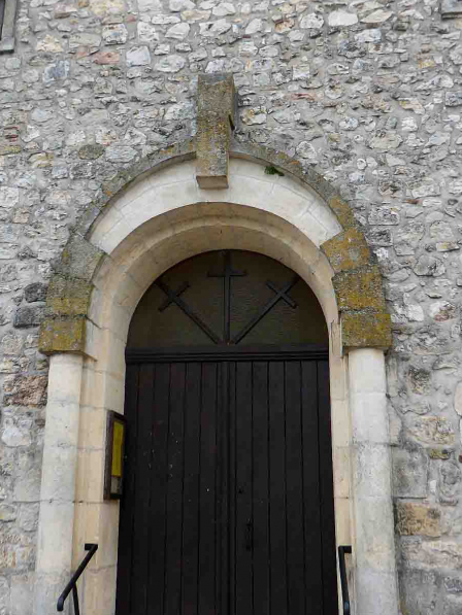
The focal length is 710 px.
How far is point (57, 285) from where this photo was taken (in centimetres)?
512

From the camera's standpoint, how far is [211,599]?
17.3 feet

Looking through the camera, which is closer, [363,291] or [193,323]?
[363,291]

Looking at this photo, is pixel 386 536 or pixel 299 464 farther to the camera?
pixel 299 464

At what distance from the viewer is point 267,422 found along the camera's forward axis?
553 centimetres

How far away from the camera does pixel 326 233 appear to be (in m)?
5.10

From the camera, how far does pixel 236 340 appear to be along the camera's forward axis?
572 centimetres

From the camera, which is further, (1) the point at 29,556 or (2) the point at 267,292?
(2) the point at 267,292

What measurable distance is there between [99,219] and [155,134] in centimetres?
81

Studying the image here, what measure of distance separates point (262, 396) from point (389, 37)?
2.94 meters

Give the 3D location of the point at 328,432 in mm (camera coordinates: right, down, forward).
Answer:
(740, 946, 5436)

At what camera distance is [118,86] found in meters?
5.64

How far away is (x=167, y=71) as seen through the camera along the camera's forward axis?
18.4 ft

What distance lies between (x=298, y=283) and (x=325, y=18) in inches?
82.8

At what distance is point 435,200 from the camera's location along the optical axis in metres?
5.11

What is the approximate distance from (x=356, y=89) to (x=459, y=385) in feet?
7.65

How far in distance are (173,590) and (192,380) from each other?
5.17ft

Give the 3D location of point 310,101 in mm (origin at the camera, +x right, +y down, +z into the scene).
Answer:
(608, -1570, 5413)

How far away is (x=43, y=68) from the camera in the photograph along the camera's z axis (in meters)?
5.78

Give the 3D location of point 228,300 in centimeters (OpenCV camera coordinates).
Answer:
(-2, -6, 584)

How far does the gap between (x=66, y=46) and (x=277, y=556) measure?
4.35 meters
